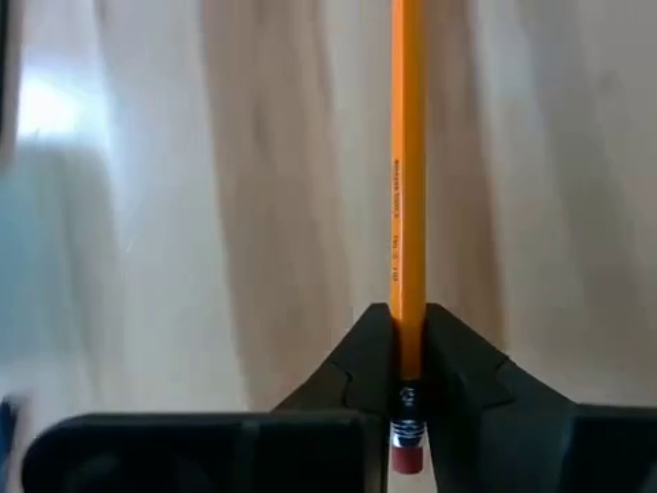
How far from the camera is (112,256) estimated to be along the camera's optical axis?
17.5 centimetres

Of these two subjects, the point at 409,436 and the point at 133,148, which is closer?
the point at 409,436

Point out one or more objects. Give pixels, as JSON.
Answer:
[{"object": "long thin orange wooden pencil", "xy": [404, 178]}]

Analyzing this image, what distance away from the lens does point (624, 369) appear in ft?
0.36

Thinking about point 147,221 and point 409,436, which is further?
point 147,221

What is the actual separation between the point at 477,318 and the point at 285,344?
63 mm

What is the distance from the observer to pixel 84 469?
0.04 m

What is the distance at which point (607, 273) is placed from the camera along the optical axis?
0.11m

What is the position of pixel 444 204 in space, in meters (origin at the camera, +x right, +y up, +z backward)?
(0.034, 0.012, -0.126)

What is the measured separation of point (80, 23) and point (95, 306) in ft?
0.35

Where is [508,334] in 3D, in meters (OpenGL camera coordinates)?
(0.051, -0.025, -0.121)

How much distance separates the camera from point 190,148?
159 millimetres

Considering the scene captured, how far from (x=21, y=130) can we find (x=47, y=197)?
0.099 ft

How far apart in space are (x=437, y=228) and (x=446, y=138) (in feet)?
0.08

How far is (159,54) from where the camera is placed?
162 millimetres

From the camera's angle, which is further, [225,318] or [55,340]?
[55,340]

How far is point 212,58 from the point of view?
15.3 cm

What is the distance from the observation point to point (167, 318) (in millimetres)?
167
